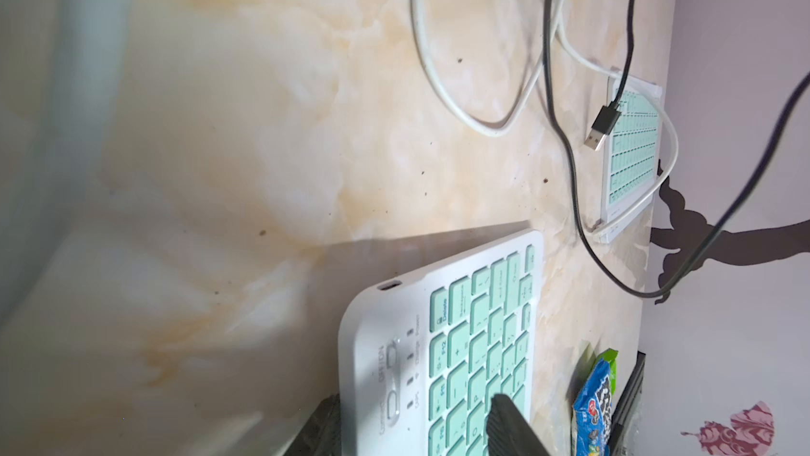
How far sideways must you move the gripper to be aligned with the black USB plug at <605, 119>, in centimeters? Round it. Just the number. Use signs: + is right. 14
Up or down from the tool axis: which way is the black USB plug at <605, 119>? up
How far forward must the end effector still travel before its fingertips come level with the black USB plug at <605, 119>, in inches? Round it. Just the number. 7
